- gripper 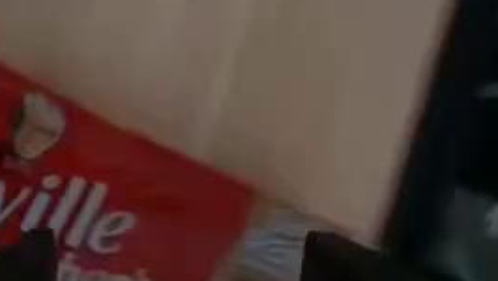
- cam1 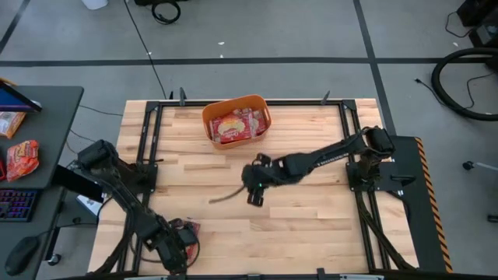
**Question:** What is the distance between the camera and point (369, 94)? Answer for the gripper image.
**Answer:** 7.3 inches.

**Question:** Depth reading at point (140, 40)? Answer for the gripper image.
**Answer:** 5.8 inches.

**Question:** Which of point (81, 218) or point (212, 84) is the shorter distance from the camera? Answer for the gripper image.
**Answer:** Point (81, 218).

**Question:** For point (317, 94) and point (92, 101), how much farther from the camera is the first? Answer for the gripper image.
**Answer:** 1.3 inches.

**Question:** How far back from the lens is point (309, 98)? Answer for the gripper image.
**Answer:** 6.9 inches.

